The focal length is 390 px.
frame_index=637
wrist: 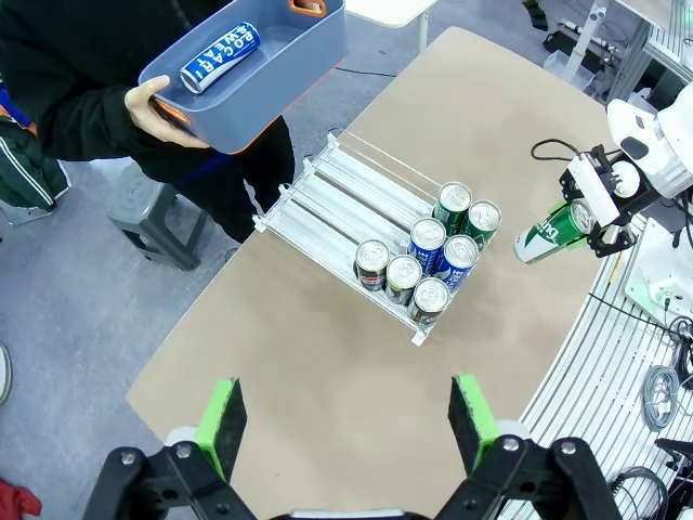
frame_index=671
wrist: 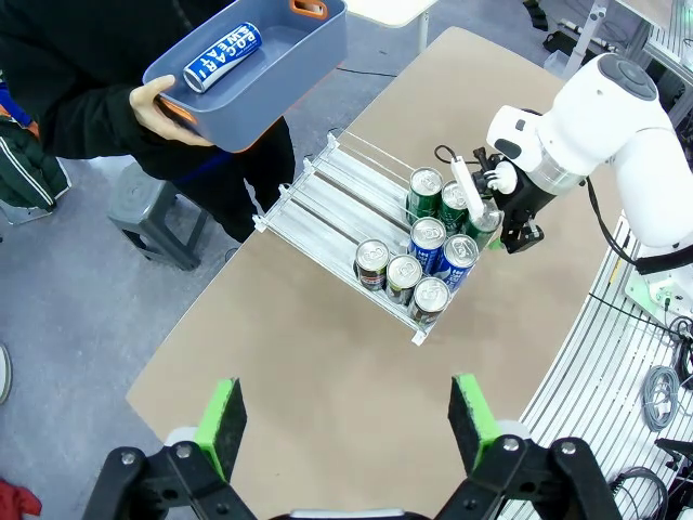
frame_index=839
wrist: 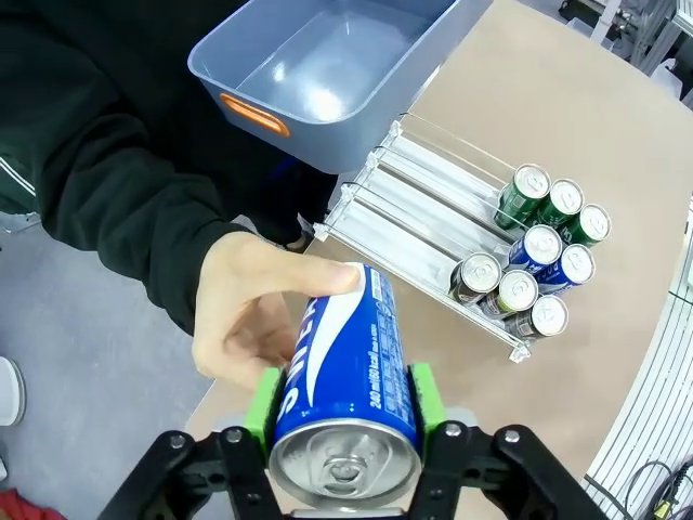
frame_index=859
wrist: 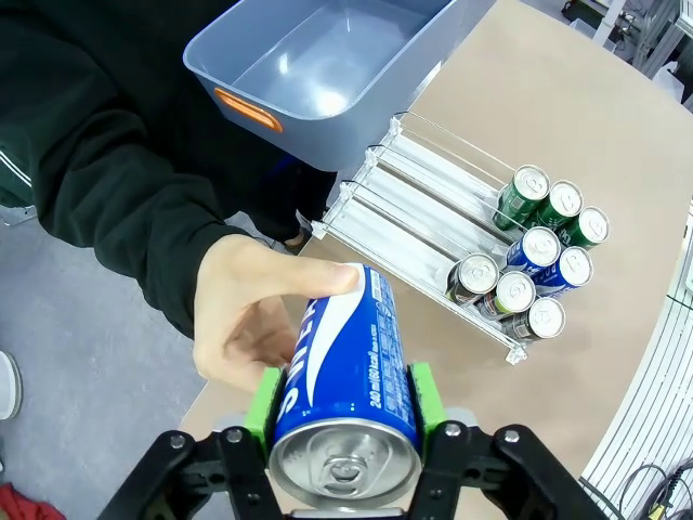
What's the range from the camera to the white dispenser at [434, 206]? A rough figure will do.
62 centimeters
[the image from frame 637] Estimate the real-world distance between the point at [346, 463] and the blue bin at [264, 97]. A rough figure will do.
57 centimeters
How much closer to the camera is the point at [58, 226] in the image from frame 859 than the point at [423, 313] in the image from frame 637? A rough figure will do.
24 centimeters
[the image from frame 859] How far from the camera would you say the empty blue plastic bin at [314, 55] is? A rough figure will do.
44 centimeters
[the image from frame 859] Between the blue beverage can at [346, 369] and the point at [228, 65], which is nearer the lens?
The blue beverage can at [346, 369]
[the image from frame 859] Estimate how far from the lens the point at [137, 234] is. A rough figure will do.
26 centimeters
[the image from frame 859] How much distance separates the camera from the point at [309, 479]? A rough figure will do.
11 centimeters
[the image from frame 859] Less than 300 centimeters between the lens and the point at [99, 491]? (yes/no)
Yes
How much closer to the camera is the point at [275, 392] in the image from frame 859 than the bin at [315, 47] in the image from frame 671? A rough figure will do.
35 centimeters
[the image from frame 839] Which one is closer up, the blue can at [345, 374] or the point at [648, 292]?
The blue can at [345, 374]
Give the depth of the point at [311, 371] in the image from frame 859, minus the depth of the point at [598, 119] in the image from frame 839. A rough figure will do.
-51 centimeters
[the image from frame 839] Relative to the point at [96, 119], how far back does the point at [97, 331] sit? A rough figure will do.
124 centimeters
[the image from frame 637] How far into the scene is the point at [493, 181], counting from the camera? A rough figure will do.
73 centimeters
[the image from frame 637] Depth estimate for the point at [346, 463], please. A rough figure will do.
59 centimeters
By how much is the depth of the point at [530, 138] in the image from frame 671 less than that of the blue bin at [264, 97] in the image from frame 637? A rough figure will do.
8 centimeters
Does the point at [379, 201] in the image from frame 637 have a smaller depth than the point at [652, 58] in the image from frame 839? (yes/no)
Yes
